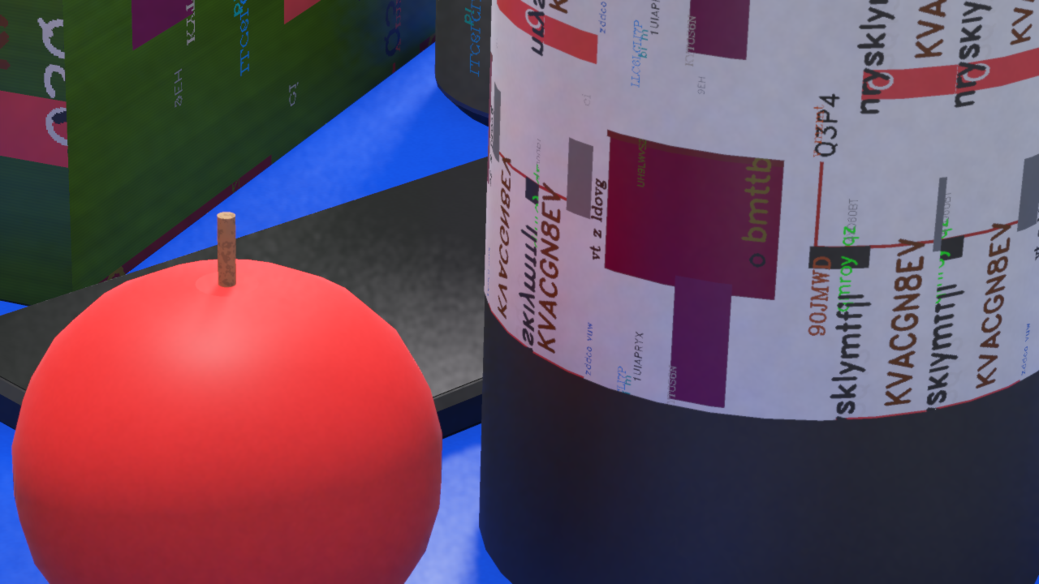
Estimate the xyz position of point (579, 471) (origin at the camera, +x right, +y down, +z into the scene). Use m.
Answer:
(0.009, 0.026, 0.426)

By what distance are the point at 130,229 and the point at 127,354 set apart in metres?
0.151

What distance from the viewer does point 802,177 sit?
0.395 m

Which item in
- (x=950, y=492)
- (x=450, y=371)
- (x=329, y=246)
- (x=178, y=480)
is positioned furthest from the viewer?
(x=329, y=246)

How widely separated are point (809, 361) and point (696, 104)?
4.0 cm

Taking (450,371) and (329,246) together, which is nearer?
(450,371)

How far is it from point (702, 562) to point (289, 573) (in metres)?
0.062

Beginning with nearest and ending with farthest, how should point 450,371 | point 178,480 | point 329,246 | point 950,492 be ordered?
point 178,480
point 950,492
point 450,371
point 329,246

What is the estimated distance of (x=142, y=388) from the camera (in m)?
0.393

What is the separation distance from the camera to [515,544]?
17.45 inches

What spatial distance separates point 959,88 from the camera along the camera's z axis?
15.52 inches

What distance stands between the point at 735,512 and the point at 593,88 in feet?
0.208

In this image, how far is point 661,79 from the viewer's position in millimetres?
395

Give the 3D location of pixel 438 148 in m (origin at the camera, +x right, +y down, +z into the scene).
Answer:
(-0.017, -0.030, 0.613)

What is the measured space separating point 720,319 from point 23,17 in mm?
162

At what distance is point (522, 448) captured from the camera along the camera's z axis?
17.16 inches

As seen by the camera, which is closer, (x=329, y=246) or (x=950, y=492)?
(x=950, y=492)

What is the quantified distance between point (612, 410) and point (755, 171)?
0.143 feet

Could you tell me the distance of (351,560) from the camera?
1.307 ft

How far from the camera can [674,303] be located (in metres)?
0.407

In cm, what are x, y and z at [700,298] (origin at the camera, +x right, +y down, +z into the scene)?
(2.5, 0.1, 40.5)

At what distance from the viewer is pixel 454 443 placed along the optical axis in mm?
489

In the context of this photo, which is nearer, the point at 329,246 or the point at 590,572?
the point at 590,572
